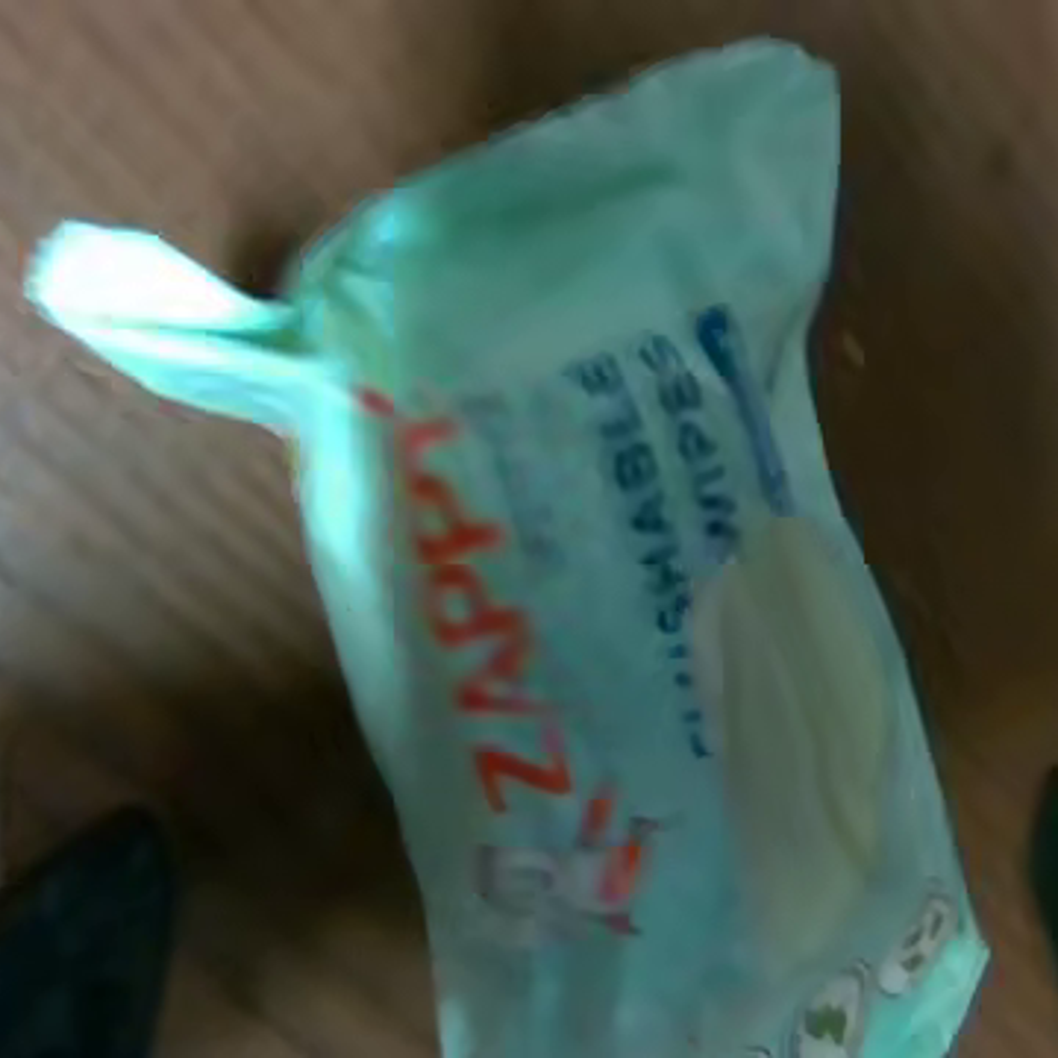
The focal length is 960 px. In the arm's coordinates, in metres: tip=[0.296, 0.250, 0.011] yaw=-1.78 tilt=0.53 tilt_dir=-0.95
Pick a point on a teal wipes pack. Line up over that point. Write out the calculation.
Teal wipes pack: pixel (518, 365)
Spot straight below the gripper: (571, 875)
Error right in the picture ≈ -0.011 m
Error up in the picture ≈ 0.048 m
Picture right, in the arm's axes = (cos(yaw), sin(yaw)) = (cos(-1.78), sin(-1.78)) = (-0.208, -0.978)
Picture up, in the arm's axes = (-sin(yaw), cos(yaw)) = (0.978, -0.208)
Move = error right × picture right + error up × picture up = -0.011 × (-0.208, -0.978) + 0.048 × (0.978, -0.208) = (0.049, 0.001) m
Target = tip + move = (0.296, 0.250) + (0.049, 0.001) = (0.345, 0.251) m
Distance to move = √(0.049² + 0.001²) = 0.049 m
Lined up already (within 0.02 m)? 0.049 ≥ 0.02, so no
